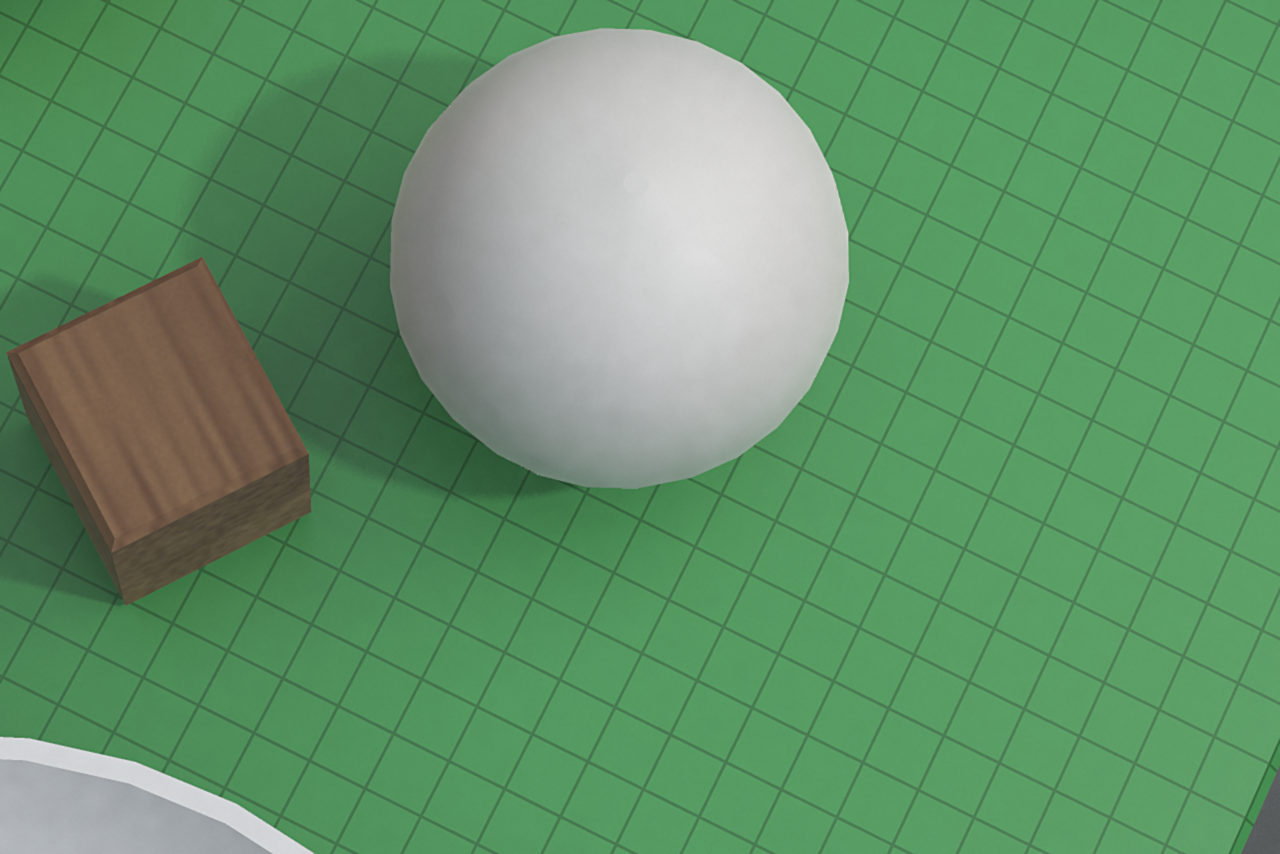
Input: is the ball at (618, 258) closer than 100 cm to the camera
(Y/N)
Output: Y
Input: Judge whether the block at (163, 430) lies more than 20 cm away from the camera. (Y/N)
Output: Y
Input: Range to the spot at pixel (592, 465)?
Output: 51.1 cm
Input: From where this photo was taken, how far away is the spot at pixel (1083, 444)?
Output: 55.9 cm
